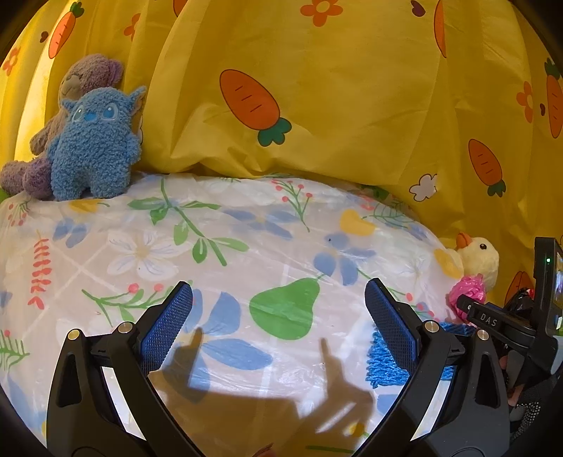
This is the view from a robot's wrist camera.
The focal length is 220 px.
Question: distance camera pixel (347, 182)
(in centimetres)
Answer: Pixel (347, 182) sits about 40.3 centimetres away.

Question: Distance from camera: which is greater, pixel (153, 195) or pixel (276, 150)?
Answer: The farther one is pixel (276, 150).

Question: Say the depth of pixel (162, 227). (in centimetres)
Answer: 24.1 centimetres, roughly.

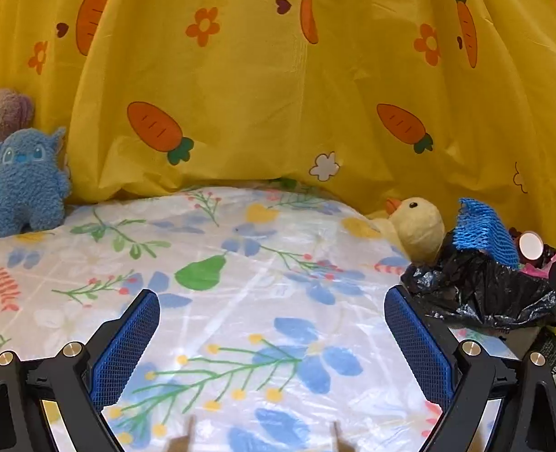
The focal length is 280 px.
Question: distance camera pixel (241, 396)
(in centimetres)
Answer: Pixel (241, 396) sits about 19.6 centimetres away.

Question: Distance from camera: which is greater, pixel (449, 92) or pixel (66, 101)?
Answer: The farther one is pixel (449, 92).

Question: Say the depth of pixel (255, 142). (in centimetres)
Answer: 50.2 centimetres, roughly.

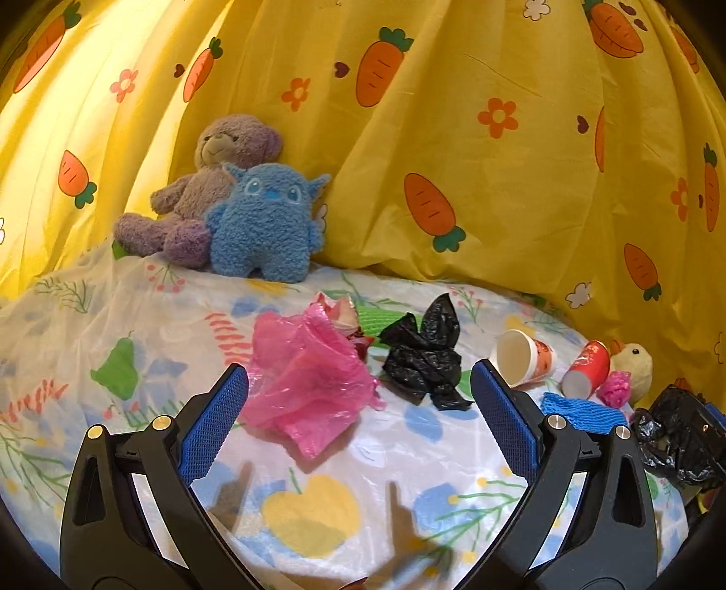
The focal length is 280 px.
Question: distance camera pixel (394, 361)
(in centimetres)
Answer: Pixel (394, 361) sits about 27.4 centimetres away.

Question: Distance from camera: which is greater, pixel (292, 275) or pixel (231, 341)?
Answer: The farther one is pixel (292, 275).

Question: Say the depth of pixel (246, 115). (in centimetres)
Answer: 47.3 centimetres, roughly.

